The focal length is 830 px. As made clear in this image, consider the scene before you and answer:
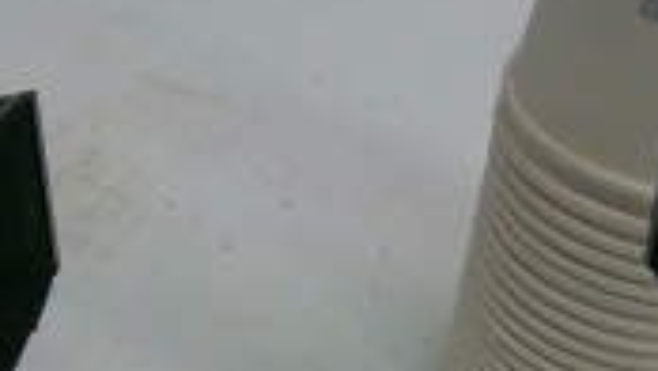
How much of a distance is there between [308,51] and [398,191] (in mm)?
112

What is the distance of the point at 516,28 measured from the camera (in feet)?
1.413

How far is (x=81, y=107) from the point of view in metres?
0.360

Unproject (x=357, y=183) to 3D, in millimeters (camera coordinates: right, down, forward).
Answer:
(11, -1, 328)

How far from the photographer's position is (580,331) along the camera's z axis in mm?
187

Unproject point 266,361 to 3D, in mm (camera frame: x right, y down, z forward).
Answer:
(-20, 55, 258)

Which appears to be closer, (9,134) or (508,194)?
(9,134)

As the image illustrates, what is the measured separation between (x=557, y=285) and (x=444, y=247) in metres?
0.117

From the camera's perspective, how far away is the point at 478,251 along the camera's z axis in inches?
8.27

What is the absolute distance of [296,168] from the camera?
0.333 m

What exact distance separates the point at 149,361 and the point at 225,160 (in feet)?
0.341

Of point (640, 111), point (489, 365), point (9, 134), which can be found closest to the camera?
point (9, 134)

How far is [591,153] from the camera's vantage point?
0.165 m

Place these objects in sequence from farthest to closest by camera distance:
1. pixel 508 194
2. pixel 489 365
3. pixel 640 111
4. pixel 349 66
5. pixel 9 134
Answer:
pixel 349 66 > pixel 489 365 > pixel 508 194 > pixel 640 111 > pixel 9 134

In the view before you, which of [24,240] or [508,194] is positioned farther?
[508,194]

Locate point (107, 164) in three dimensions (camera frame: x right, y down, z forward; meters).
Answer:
(-0.090, -0.008, 0.329)

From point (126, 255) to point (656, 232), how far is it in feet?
0.699

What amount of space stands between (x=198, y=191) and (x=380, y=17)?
0.539ft

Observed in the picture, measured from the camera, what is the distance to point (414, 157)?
0.342 meters

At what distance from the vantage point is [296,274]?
28.7 cm

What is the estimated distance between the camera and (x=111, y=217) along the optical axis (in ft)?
1.002
